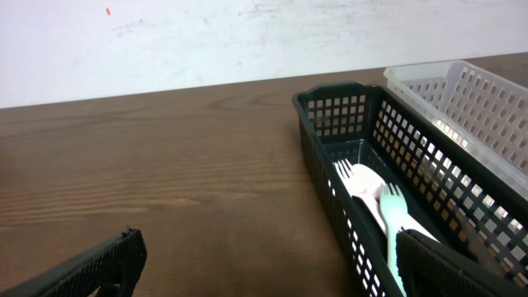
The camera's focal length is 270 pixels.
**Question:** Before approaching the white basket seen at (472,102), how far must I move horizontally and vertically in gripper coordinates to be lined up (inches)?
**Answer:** 11.4 right and 1.3 down

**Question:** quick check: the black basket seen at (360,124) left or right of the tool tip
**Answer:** right

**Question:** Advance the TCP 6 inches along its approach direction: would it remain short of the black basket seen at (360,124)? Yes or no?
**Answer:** yes

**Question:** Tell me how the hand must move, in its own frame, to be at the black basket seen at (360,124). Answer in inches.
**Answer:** 5.3 right, 2.6 down and 11.5 forward

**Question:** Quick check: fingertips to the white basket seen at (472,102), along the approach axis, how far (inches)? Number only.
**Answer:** 11.5

